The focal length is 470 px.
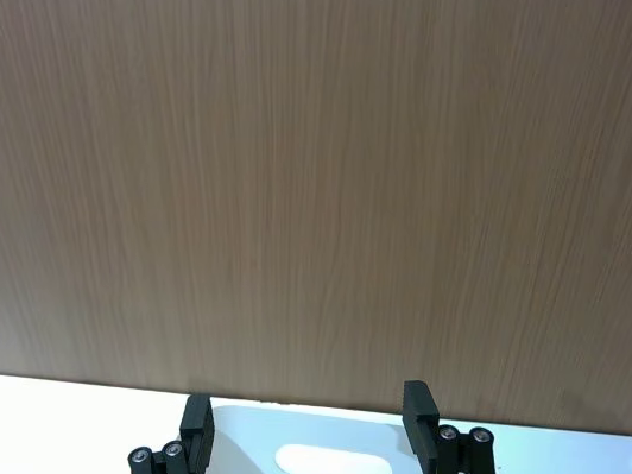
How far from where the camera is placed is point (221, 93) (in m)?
0.339

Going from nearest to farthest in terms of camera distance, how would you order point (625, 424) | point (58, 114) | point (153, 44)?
point (153, 44) < point (58, 114) < point (625, 424)

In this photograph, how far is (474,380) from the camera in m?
0.429

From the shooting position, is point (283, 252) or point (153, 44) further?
point (283, 252)

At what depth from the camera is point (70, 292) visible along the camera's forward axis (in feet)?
1.408

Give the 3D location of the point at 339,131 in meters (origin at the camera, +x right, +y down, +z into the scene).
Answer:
(0.017, -0.076, 0.343)

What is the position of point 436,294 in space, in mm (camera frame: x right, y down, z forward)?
(100, 48, 393)

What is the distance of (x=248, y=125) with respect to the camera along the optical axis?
13.65 inches

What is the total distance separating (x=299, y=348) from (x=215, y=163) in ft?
0.613

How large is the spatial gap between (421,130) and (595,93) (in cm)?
11.3

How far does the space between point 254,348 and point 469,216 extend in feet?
0.741

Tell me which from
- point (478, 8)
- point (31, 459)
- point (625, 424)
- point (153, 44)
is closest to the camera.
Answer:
point (478, 8)

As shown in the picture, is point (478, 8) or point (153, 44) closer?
point (478, 8)

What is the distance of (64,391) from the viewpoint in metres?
0.466

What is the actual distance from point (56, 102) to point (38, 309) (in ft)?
0.682

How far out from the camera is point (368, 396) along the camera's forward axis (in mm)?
449

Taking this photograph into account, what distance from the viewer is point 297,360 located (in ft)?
1.439

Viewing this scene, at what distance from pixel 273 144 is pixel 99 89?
13.7 centimetres

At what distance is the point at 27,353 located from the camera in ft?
1.536

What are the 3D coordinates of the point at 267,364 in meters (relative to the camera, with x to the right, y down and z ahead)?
(-0.046, 0.122, 0.444)

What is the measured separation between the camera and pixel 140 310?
0.431 meters

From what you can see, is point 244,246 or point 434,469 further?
point 244,246

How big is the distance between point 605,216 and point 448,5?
0.626 ft
